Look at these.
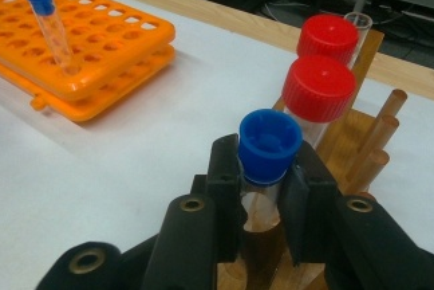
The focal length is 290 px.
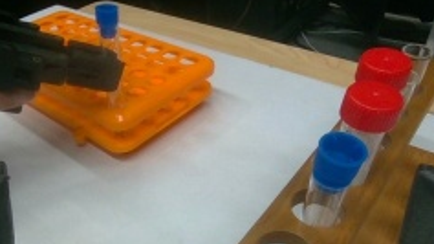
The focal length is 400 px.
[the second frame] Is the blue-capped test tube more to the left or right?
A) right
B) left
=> A) right
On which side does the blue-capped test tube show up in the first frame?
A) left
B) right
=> A) left
